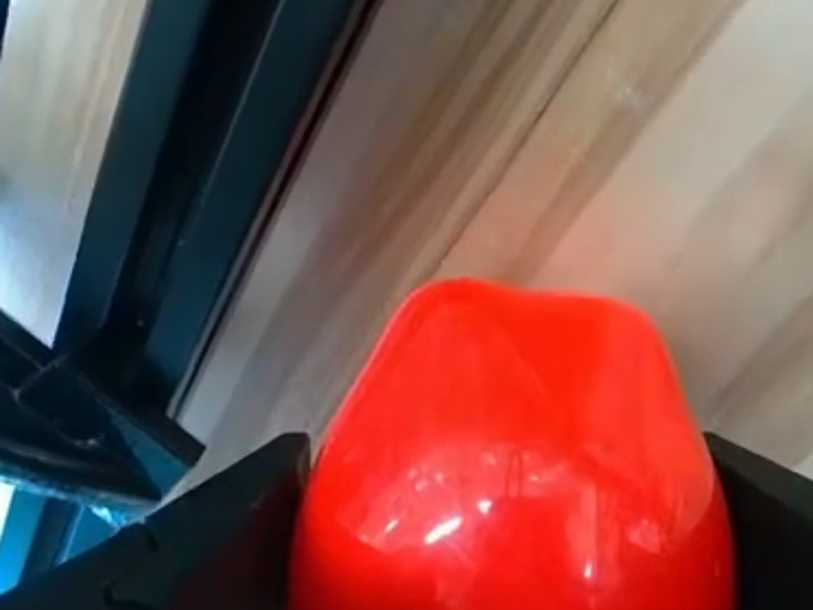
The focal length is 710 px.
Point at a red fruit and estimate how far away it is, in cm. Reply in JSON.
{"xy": [512, 562], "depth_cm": 7.4}
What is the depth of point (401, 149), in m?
0.102
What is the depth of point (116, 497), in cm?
11.1
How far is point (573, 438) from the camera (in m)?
0.076
